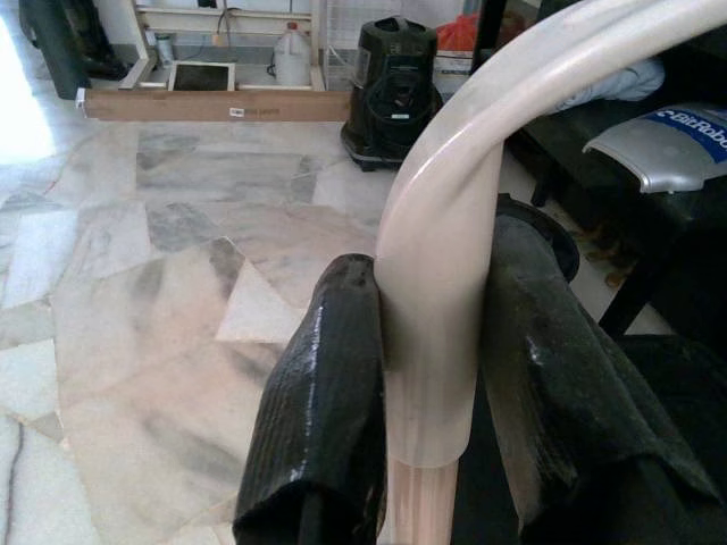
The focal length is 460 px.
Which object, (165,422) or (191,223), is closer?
(165,422)

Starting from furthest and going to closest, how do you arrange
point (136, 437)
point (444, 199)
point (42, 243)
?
1. point (42, 243)
2. point (136, 437)
3. point (444, 199)

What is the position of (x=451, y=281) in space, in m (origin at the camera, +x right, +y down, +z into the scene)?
(0.015, 0.003, 0.075)

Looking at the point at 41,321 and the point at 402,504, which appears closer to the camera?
the point at 402,504

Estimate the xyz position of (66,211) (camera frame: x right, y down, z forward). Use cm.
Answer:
(-78.6, -14.1, 122.0)

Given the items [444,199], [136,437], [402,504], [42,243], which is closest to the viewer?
[444,199]

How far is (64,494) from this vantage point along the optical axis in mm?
709

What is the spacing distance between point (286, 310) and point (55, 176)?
88.1 centimetres

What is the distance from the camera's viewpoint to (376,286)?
3.18 inches

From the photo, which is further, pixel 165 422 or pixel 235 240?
pixel 235 240

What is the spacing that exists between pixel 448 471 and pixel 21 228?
4.505 feet

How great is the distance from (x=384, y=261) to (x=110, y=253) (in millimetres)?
1200

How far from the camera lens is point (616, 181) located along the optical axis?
2.259 feet

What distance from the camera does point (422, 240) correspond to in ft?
0.236

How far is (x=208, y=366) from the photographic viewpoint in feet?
2.932

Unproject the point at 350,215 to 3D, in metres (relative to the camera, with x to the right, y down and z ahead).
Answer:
(-0.034, -0.140, 1.289)

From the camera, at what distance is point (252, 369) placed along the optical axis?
89.3 centimetres

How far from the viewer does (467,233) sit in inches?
2.82

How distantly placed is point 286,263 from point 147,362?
1.248 ft

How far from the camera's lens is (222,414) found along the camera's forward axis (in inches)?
32.37

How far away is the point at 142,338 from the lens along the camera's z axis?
931 millimetres

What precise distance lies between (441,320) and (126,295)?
1077 millimetres

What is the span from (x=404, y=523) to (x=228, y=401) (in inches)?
30.87
